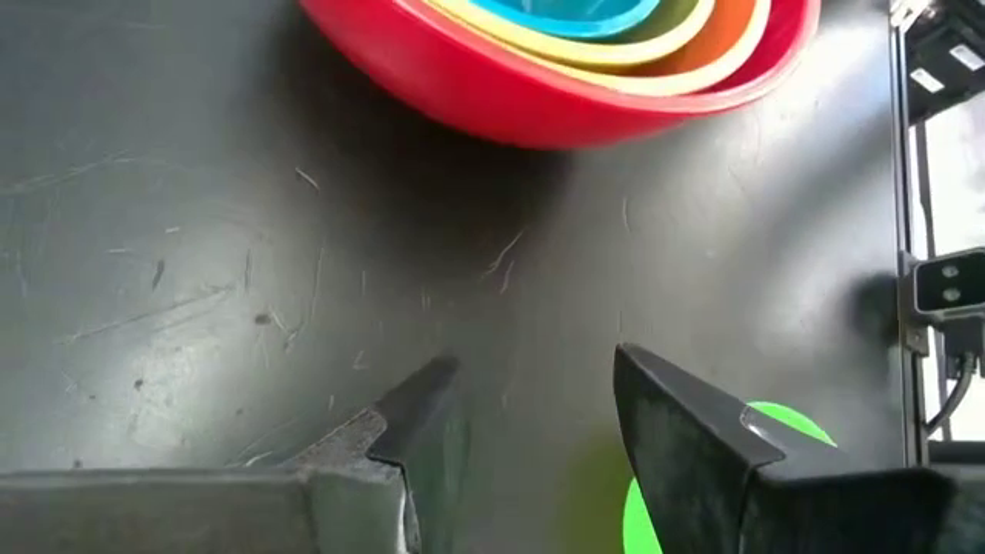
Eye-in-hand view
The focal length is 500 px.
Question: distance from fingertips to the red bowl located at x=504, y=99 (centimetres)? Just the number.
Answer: 9.3

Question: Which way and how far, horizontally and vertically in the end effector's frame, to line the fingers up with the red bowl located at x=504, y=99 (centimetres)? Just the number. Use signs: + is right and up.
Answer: [-0.8, 5.6]

